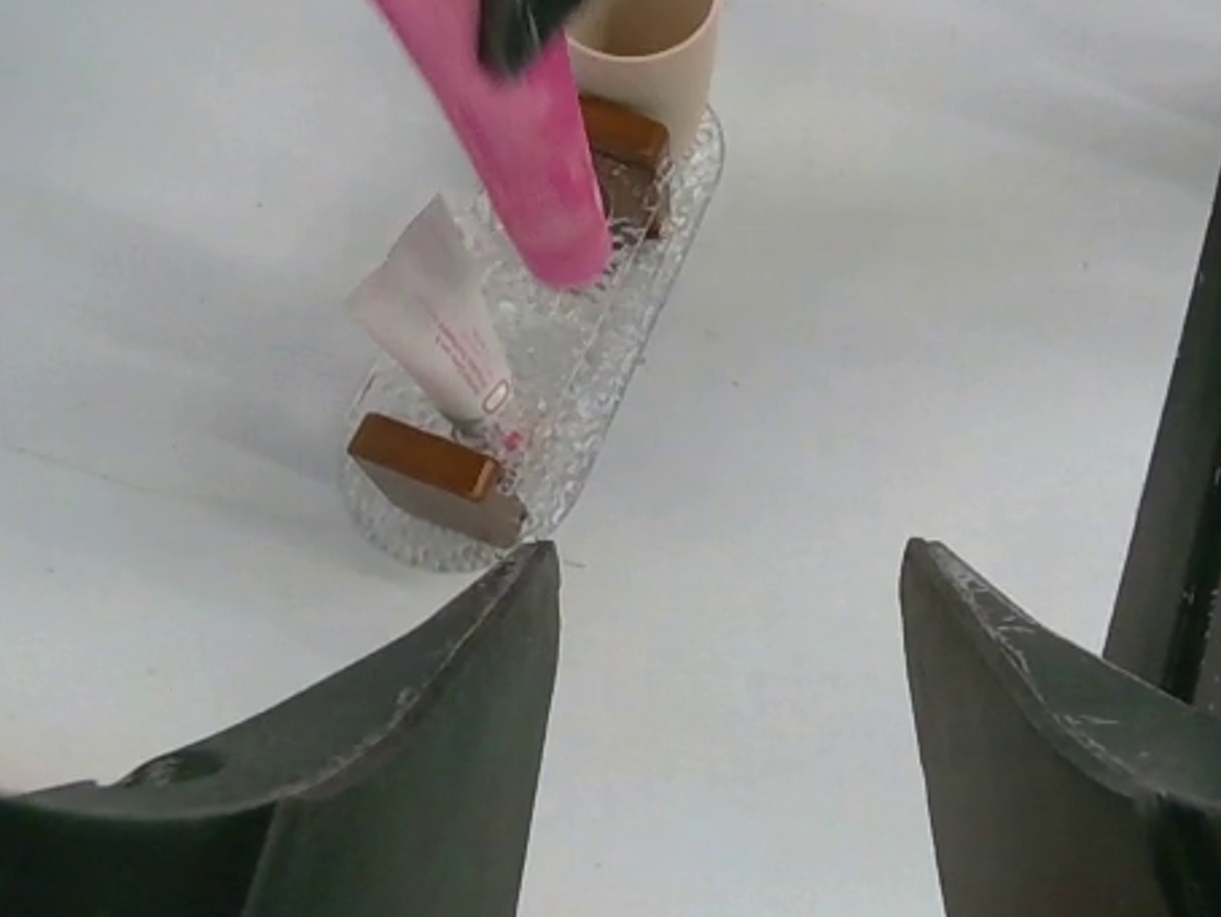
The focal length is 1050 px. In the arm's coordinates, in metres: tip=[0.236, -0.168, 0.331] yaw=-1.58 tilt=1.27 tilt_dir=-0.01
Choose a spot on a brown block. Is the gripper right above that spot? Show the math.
Brown block: pixel (437, 480)
Spot straight below the gripper: (724, 746)
Error right in the picture ≈ -0.111 m
Error up in the picture ≈ 0.092 m
Picture right, in the arm's axes = (cos(yaw), sin(yaw)) = (cos(-1.58), sin(-1.58)) = (-0.009, -1.000)
Picture up, in the arm's axes = (-sin(yaw), cos(yaw)) = (1.000, -0.009)
Move = error right · picture right + error up · picture up = -0.111 · (-0.009, -1.000) + 0.092 · (1.000, -0.009) = (0.093, 0.110) m
Goal = tip + move = (0.236, -0.168) + (0.093, 0.110) = (0.329, -0.058) m
Length of the move = √(0.093² + 0.110²) = 0.144 m
Lined up (within 0.02 m)? 0.144 ≥ 0.02, so no
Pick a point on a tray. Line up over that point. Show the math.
Tray: pixel (584, 399)
Spot straight below the gripper: (724, 746)
Error right in the picture ≈ -0.066 m
Error up in the picture ≈ 0.159 m
Picture right, in the arm's axes = (cos(yaw), sin(yaw)) = (cos(-1.58), sin(-1.58)) = (-0.009, -1.000)
Picture up, in the arm's axes = (-sin(yaw), cos(yaw)) = (1.000, -0.009)
Move = error right · picture right + error up · picture up = -0.066 · (-0.009, -1.000) + 0.159 · (1.000, -0.009) = (0.160, 0.065) m
Goal = tip + move = (0.236, -0.168) + (0.160, 0.065) = (0.396, -0.103) m
Length of the move = √(0.160² + 0.065²) = 0.173 m
Already lined up (within 0.02 m)? 0.173 ≥ 0.02, so no
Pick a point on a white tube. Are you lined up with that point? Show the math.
White tube: pixel (437, 318)
Spot straight below the gripper: (724, 746)
Error right in the picture ≈ -0.101 m
Error up in the picture ≈ 0.133 m
Picture right, in the arm's axes = (cos(yaw), sin(yaw)) = (cos(-1.58), sin(-1.58)) = (-0.009, -1.000)
Picture up, in the arm's axes = (-sin(yaw), cos(yaw)) = (1.000, -0.009)
Move = error right · picture right + error up · picture up = -0.101 · (-0.009, -1.000) + 0.133 · (1.000, -0.009) = (0.134, 0.100) m
Goal = tip + move = (0.236, -0.168) + (0.134, 0.100) = (0.370, -0.068) m
Length of the move = √(0.134² + 0.100²) = 0.167 m
Lined up (within 0.02 m)? 0.167 ≥ 0.02, so no
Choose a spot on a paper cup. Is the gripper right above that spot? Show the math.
Paper cup: pixel (654, 22)
Spot straight below the gripper: (724, 746)
Error right in the picture ≈ -0.035 m
Error up in the picture ≈ 0.342 m
Picture right, in the arm's axes = (cos(yaw), sin(yaw)) = (cos(-1.58), sin(-1.58)) = (-0.009, -1.000)
Picture up, in the arm's axes = (-sin(yaw), cos(yaw)) = (1.000, -0.009)
Move = error right · picture right + error up · picture up = -0.035 · (-0.009, -1.000) + 0.342 · (1.000, -0.009) = (0.342, 0.032) m
Goal = tip + move = (0.236, -0.168) + (0.342, 0.032) = (0.578, -0.136) m
Length of the move = √(0.342² + 0.032²) = 0.343 m
Lined up (within 0.02 m)? 0.343 ≥ 0.02, so no
